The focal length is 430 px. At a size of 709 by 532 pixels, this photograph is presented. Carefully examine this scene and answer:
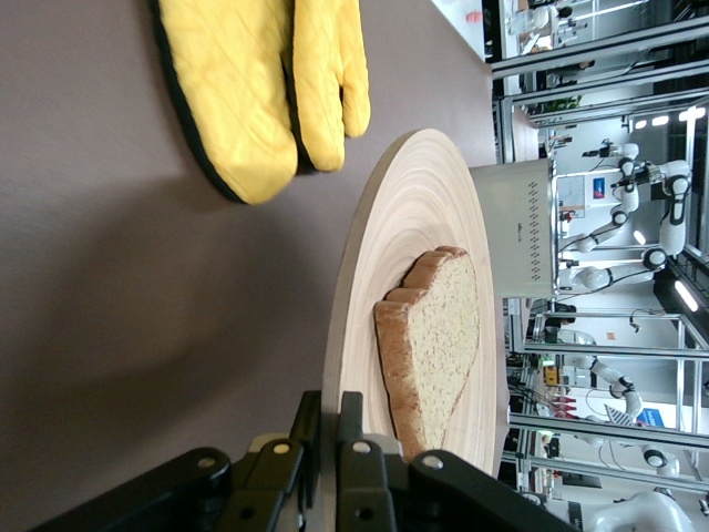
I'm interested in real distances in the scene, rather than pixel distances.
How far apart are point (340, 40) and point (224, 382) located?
0.29 meters

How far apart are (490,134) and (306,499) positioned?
1306 mm

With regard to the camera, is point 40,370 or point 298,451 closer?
point 298,451

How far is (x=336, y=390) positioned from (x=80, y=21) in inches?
7.56

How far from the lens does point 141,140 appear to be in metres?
0.21

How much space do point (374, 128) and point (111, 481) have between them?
411 millimetres

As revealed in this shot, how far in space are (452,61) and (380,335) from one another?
793mm

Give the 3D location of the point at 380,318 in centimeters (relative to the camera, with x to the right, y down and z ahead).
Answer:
(1.2, 2.5, 22.4)

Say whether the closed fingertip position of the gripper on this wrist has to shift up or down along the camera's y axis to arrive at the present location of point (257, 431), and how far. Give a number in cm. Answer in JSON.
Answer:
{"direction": "down", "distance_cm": 4.5}

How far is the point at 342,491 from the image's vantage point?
0.09 meters

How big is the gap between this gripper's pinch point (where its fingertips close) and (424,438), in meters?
0.10

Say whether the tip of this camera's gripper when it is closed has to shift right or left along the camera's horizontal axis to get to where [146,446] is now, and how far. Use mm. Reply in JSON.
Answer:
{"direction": "left", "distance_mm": 94}

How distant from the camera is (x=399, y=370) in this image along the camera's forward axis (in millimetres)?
231

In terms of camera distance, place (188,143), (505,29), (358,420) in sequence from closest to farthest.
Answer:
(358,420), (188,143), (505,29)

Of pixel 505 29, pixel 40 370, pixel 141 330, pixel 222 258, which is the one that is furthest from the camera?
pixel 505 29

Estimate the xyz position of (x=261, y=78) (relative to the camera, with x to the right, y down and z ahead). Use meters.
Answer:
(-0.061, -0.123, 0.273)

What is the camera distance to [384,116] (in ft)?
1.68

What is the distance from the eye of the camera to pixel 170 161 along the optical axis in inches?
8.96

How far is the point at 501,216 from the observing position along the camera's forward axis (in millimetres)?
755

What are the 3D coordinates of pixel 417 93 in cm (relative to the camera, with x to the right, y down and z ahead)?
(8.8, -26.3, 63.6)

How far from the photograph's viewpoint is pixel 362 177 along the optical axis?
0.45 metres

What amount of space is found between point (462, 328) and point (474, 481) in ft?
0.69

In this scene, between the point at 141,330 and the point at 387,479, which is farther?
the point at 141,330

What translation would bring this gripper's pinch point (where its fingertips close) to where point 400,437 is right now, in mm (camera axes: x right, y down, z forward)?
(34, 32, 78)

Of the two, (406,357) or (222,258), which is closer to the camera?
(406,357)

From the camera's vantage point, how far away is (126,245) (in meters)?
0.20

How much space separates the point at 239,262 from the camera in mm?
275
